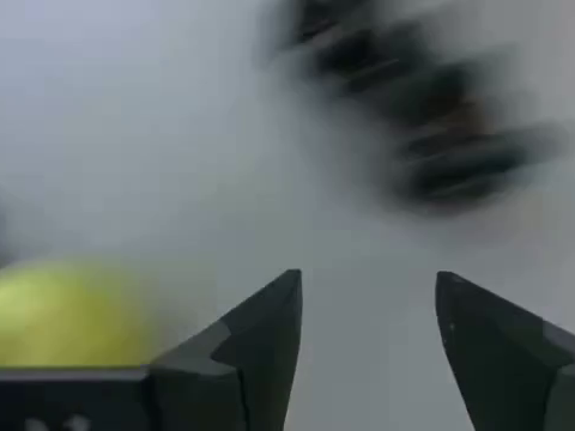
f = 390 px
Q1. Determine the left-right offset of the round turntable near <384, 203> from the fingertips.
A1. I can't see the round turntable here.

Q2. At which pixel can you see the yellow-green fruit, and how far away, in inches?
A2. <50, 314>, 6.7 inches

